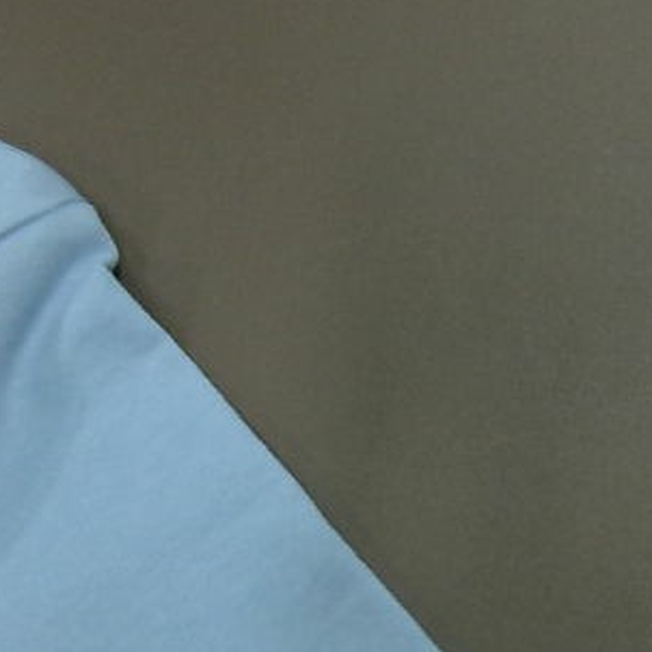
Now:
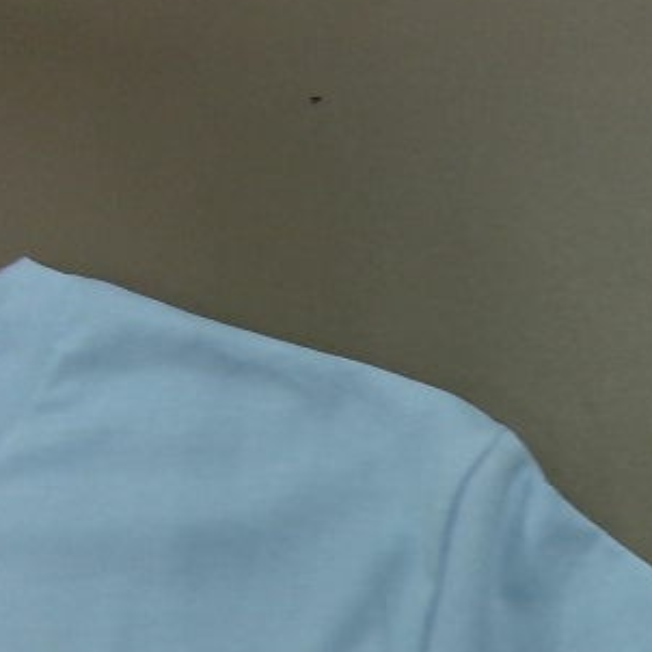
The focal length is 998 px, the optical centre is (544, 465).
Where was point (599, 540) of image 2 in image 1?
[161, 348]
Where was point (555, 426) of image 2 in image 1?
[162, 217]
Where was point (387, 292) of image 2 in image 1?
[30, 59]
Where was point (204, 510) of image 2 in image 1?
out of view
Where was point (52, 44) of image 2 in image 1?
out of view
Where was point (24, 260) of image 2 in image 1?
out of view
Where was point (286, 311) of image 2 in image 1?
out of view
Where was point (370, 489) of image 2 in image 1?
out of view
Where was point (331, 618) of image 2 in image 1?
out of view
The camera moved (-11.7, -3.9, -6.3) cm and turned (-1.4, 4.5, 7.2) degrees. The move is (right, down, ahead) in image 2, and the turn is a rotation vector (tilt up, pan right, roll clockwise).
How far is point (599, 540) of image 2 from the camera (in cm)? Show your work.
Match in image 1: (161, 348)
Lens distortion: small
With the camera's turn undone = (161, 348) rotated by (1.4, -4.5, -7.2) degrees = (53, 375)
Parallax in x = 53 - 599 = -546 px
Pixels from centre = 53 - 544 = -491 px
Depth = (focal length * move right - pixels from centre * move ahead) / parallax = (998 * (-11.7) - (-491) * (-6.3)) / (-546) = (-11676.6 - 3093.3) / (-546) = -14769.9 / (-546) = 27.1 cm
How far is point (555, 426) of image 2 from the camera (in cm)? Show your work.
Match in image 1: (162, 217)
Lens distortion: small
With the camera's turn undone = (162, 217) rotated by (1.4, -4.5, -7.2) degrees = (35, 239)
Parallax in x = 35 - 555 = -520 px
Pixels from centre = 35 - 544 = -509 px
Depth = (focal length * move right - pixels from centre * move ahead) / parallax = (998 * (-11.7) - (-509) * (-6.3)) / (-520) = (-11676.6 - 3206.7) / (-520) = -14883.3 / (-520) = 28.6 cm
